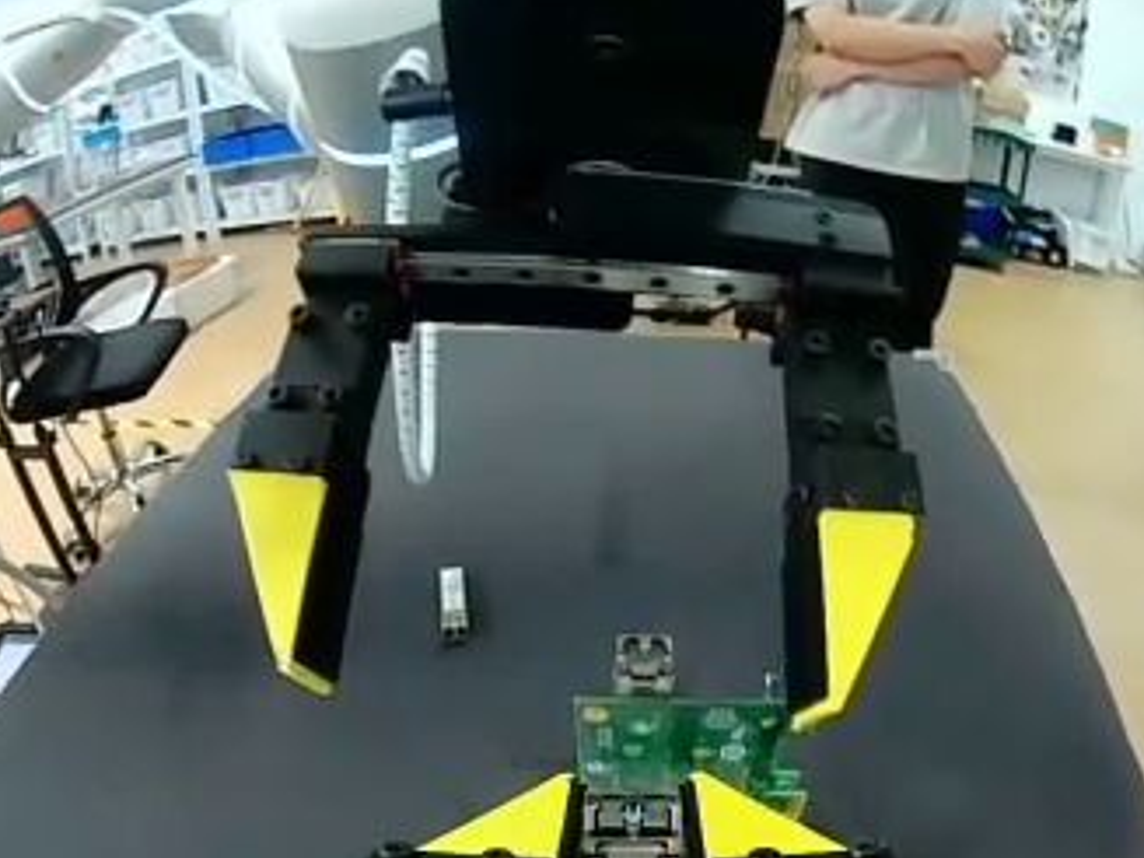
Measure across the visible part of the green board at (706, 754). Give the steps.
True size ≈ 5.7 cm
Edge pixels: (577, 750), (780, 757)
Size in pixels = √((780 - 577)² + (757 - 750)²) = 203 px
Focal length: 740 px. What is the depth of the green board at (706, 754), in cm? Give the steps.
Distance from the camera = focal length · true size / size in pixels = 740 · 5.7 / 203 = 20.8 cm
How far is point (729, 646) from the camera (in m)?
0.401
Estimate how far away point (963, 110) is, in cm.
111.5
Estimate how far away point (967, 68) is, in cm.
101.8
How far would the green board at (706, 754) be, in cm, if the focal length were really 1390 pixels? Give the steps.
Distance from the camera = focal length · true size / size in pixels = 1390 · 5.7 / 203 = 39.0 cm
